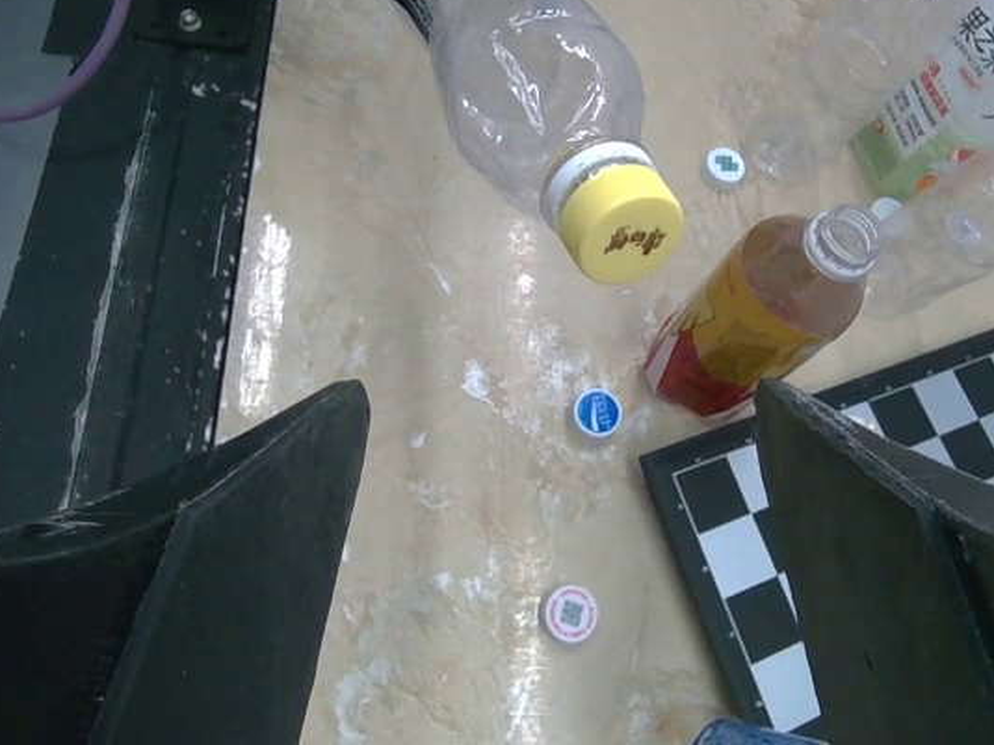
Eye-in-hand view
<question>If a banner gradually covered the image from the bottom up, which of the white cap at (571, 606) or the bottle at (541, 84) would be hidden first? Answer in JSON.</question>
<answer>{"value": "the white cap"}</answer>
<question>Would a student be correct in claiming the camera is closer to the bottle at (541, 84) than to the white cap at (571, 606)? Answer in JSON.</question>
<answer>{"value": "yes"}</answer>
<question>If a cord tied at the lens exactly reached the bottle at (541, 84), would it be too short for the white cap at (571, 606)? Answer in JSON.</question>
<answer>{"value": "yes"}</answer>
<question>Would a gripper entering from the right border of the photo reach the chessboard at (987, 405) sooner than one entering from the left border? Answer in JSON.</question>
<answer>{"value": "yes"}</answer>
<question>After turning this image 90 degrees to the right, is the chessboard at (987, 405) in the bottom or top half? Answer in JSON.</question>
<answer>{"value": "bottom"}</answer>
